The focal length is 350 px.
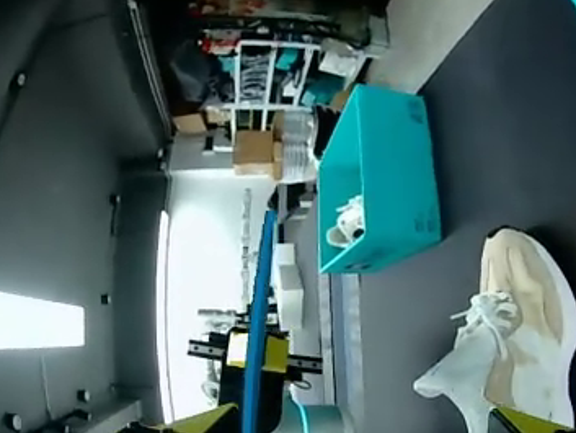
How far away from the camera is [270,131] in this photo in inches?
119.26

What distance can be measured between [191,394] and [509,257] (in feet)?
16.724

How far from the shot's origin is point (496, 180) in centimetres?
39.3

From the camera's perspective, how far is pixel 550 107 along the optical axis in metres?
0.294

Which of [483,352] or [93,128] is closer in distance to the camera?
[483,352]

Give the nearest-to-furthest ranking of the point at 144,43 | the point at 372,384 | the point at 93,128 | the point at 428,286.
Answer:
1. the point at 428,286
2. the point at 372,384
3. the point at 144,43
4. the point at 93,128

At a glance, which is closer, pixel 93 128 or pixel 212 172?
pixel 93 128

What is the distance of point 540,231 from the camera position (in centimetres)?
30.7

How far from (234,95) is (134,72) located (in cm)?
134.3

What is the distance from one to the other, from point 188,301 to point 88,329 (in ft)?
5.101

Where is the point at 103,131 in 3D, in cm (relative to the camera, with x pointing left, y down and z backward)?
(269.9, -132.4, -437.0)

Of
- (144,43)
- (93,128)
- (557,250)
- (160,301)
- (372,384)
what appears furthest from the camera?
(160,301)

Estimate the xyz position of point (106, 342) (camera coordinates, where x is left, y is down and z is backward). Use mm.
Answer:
(2765, 1634, -4319)

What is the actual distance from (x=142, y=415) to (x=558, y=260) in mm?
5467

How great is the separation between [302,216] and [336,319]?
2.779 m

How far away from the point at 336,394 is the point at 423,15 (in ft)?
8.779

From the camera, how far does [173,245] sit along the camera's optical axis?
5.004 metres

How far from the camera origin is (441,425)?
46.0 centimetres

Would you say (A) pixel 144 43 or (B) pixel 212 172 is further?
(B) pixel 212 172

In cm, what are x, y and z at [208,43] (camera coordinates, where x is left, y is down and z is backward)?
(85.8, -171.8, -303.6)

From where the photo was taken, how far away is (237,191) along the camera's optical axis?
5.218m

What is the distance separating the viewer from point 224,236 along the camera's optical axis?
5.035 metres

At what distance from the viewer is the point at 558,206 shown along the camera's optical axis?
281 mm
